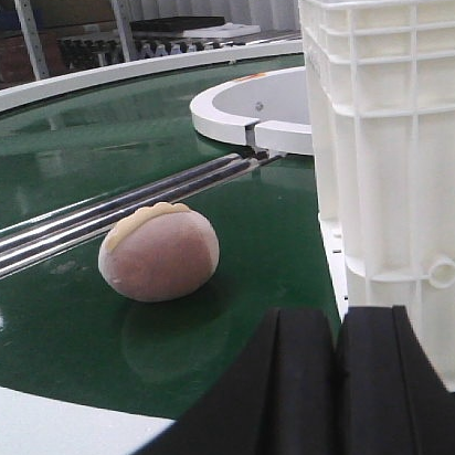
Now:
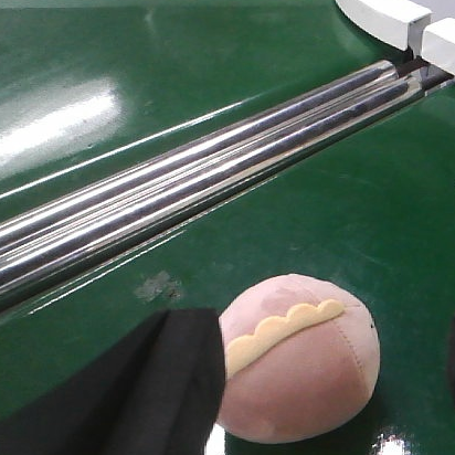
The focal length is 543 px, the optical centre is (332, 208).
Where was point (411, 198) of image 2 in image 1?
[249, 207]
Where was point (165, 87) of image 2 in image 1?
[66, 184]
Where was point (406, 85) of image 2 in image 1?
[248, 163]
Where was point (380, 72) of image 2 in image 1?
[230, 159]
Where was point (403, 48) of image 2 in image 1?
[244, 143]
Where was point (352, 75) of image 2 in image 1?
[209, 162]
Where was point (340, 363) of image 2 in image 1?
[188, 231]
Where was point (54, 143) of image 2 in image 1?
out of view
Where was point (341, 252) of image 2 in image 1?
hidden
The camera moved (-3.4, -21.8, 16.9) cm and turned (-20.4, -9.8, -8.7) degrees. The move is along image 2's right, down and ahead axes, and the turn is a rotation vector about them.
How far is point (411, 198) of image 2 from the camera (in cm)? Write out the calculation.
Same point in image 1: (249, 207)
Lens distortion: small
Corrected for the turn = (249, 207) rotated by (20.4, 9.8, 8.7) degrees = (357, 0)
Shift in y = 0 - 198 = -198 px
Pixels from centre = 0 - 208 = -208 px
Depth = (focal length · move down - pixels from centre · move ahead) / shift = (543 · (-21.8) - (-208) · 16.9) / (-198) = (-11837.4 - (-3515.2)) / (-198) = -8322.2 / (-198) = 42.0 cm
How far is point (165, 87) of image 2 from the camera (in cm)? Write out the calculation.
Same point in image 1: (66, 184)
Lens distortion: small
Corrected for the turn = (66, 184) rotated by (20.4, 9.8, 8.7) degrees = (176, -48)
Shift in y = -48 - 87 = -135 px
Pixels from centre = -48 - 208 = -256 px
Depth = (focal length · move down - pixels from centre · move ahead) / shift = (543 · (-21.8) - (-256) · 16.9) / (-135) = (-11837.4 - (-4326.4)) / (-135) = -7511 / (-135) = 55.6 cm
